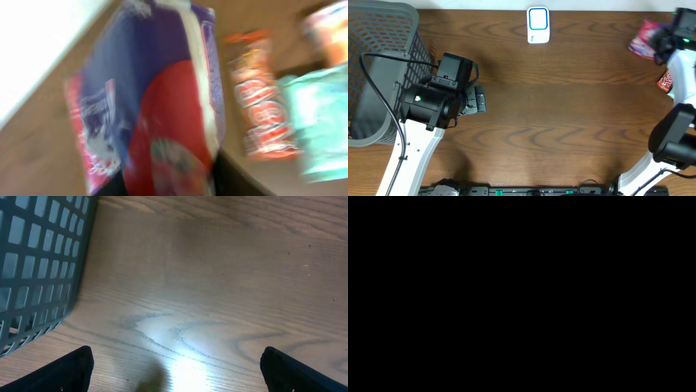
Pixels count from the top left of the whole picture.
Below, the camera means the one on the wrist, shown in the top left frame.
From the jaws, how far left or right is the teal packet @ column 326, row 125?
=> Approximately 18.5 cm right.
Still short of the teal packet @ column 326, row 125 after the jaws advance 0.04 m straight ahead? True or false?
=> true
